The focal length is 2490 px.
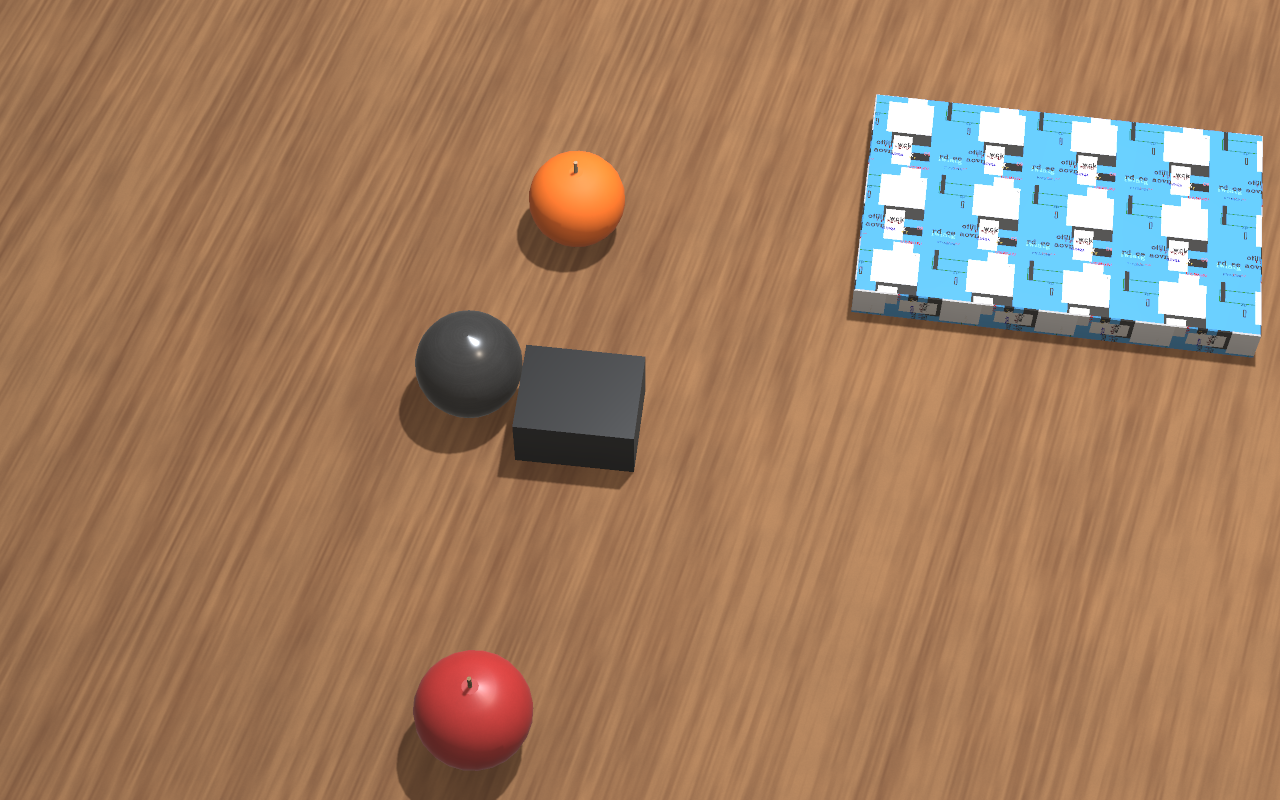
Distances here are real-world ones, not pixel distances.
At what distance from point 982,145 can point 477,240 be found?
0.339m

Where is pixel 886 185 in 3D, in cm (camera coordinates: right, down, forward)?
(16.1, -14.0, 162.8)

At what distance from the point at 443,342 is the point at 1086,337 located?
412mm

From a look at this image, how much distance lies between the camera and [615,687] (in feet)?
4.809

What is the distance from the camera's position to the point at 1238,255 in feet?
5.243

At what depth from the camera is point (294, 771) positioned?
1.438 m

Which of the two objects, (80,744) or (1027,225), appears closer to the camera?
(80,744)

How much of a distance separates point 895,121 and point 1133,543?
0.332 m

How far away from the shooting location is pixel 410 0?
68.73 inches

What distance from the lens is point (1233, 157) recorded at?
164.0 centimetres

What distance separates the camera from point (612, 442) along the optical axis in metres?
1.516

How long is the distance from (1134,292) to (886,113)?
0.683 ft

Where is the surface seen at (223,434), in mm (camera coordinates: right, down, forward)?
(-260, 22, 1558)

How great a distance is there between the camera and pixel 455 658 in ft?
4.637

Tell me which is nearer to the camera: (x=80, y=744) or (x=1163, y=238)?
(x=80, y=744)

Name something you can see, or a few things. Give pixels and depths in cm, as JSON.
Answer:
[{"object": "ball", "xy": [468, 364], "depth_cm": 151.2}]

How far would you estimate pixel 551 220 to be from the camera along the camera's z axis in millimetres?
1596

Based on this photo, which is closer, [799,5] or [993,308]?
[993,308]
